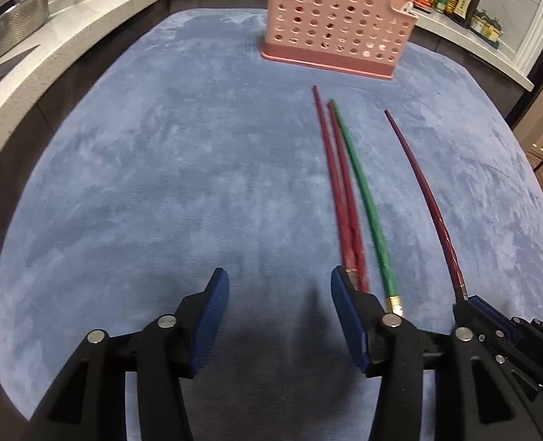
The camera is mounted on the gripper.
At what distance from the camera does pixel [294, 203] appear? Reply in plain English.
Pixel [294, 203] is at a depth of 7 in.
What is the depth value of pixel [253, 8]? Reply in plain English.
From the viewpoint of this photo, pixel [253, 8] is 20 in away.
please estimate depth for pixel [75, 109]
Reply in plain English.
The camera's distance to pixel [75, 109] comes out to 9 in.
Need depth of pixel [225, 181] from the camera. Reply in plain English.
The estimated depth of pixel [225, 181] from the camera is 7 in.
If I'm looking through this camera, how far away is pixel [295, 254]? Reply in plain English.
Pixel [295, 254] sits 6 in from the camera.
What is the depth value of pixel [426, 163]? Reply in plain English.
Pixel [426, 163] lies at roughly 8 in from the camera.
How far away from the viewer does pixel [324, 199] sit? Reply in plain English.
The z-distance from the camera to pixel [324, 199] is 7 in.
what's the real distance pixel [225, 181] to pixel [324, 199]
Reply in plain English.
Pixel [324, 199] lies at a distance from pixel [225, 181] of about 3 in.
